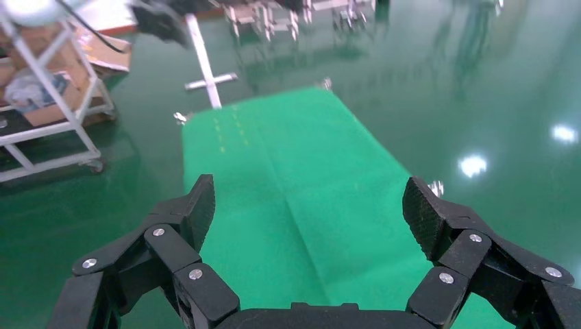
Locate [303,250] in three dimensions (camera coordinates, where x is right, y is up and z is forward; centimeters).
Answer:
(2.7, -19.5, 70.5)

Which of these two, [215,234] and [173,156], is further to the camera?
[173,156]

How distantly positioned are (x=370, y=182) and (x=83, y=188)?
1737mm

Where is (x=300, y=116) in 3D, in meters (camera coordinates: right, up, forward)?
(0.029, 0.190, 1.120)

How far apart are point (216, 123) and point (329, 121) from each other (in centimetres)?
44.6

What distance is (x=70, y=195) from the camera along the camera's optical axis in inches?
68.09

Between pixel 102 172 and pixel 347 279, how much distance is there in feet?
5.875

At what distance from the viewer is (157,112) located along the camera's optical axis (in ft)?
7.601

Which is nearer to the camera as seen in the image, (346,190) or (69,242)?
(346,190)

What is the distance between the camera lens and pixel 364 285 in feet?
2.033

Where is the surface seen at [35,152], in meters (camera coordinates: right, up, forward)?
(-1.678, 0.100, 1.935)

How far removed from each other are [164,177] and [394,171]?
136.3cm

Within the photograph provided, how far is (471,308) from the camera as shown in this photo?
54.4 centimetres

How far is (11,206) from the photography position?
68.14 inches

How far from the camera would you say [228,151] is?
1039 mm

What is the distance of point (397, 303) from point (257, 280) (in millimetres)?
296

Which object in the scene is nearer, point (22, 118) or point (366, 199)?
point (366, 199)

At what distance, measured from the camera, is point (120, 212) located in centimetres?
157.9

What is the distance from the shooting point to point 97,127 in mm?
2269

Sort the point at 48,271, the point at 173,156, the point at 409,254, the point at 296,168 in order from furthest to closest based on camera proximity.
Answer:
the point at 173,156, the point at 48,271, the point at 296,168, the point at 409,254

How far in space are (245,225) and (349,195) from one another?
0.288 metres

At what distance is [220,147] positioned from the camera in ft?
3.498

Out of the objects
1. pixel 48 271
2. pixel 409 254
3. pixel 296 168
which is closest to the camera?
pixel 409 254
